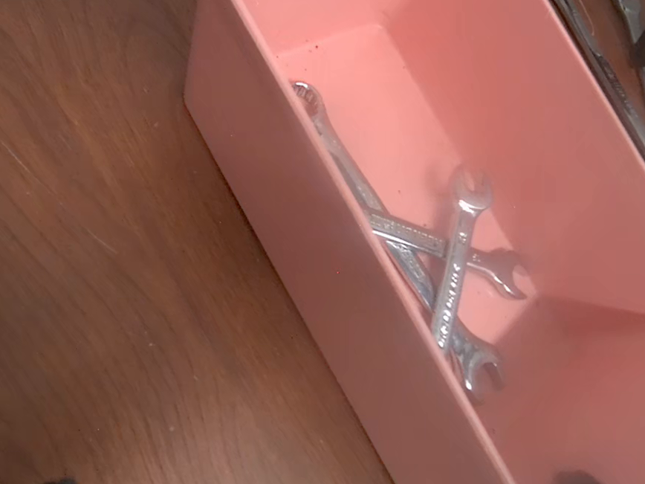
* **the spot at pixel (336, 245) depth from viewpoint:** 16.8 centimetres
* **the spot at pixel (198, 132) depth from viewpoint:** 22.4 centimetres
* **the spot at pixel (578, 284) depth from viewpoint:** 27.1 centimetres
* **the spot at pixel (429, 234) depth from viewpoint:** 26.0 centimetres
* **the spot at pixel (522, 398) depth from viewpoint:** 26.4 centimetres
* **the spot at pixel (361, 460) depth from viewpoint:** 22.3 centimetres
